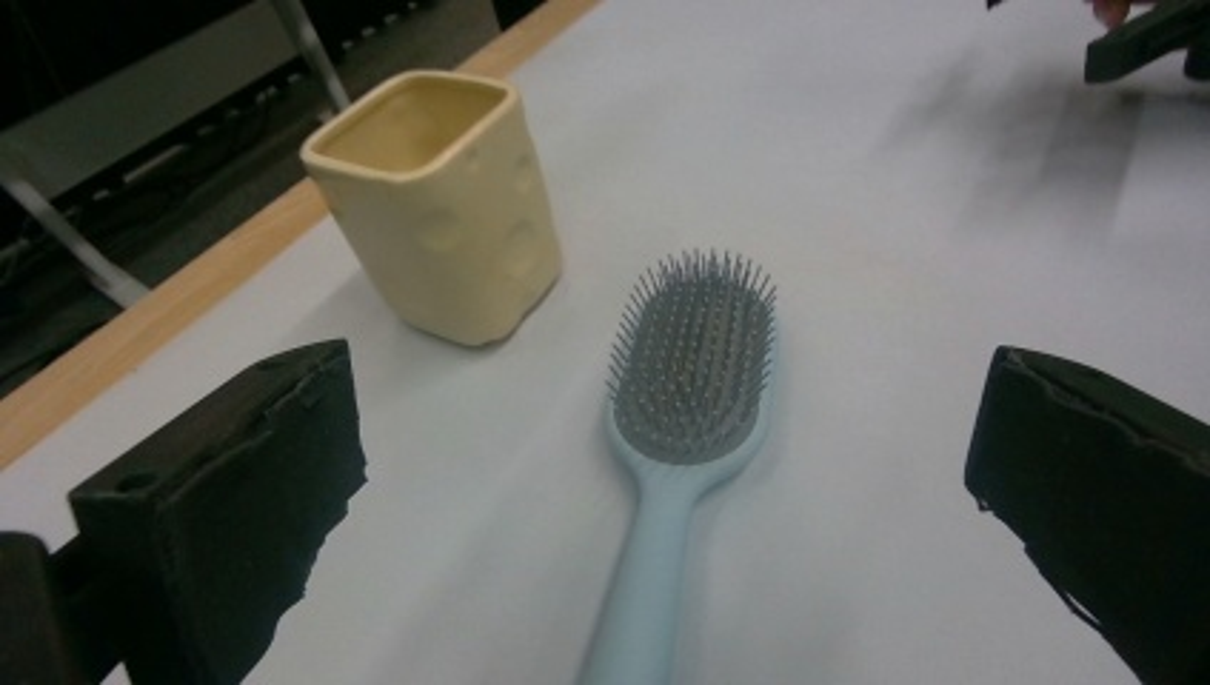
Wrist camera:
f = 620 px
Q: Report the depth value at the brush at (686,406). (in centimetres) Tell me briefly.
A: In this image, the depth of the brush at (686,406) is roughly 25.4 centimetres.
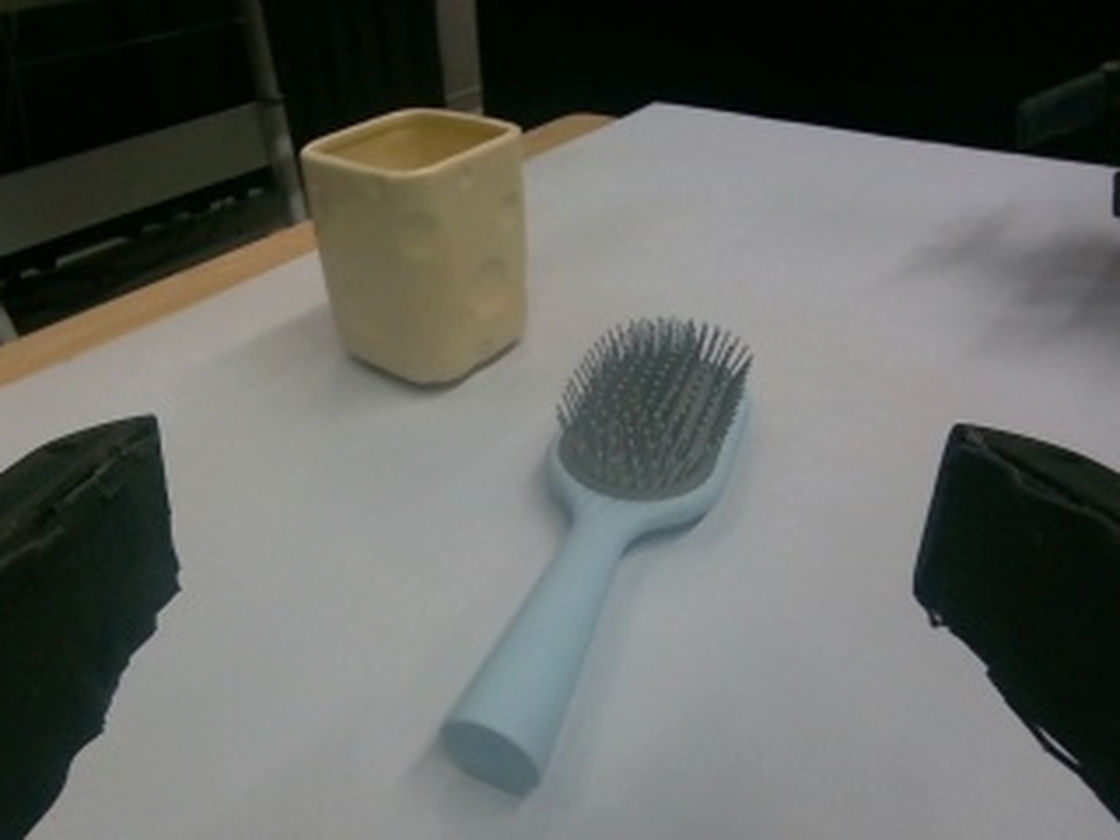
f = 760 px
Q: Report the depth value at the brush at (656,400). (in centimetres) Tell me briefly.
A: In this image, the depth of the brush at (656,400) is roughly 30.6 centimetres.
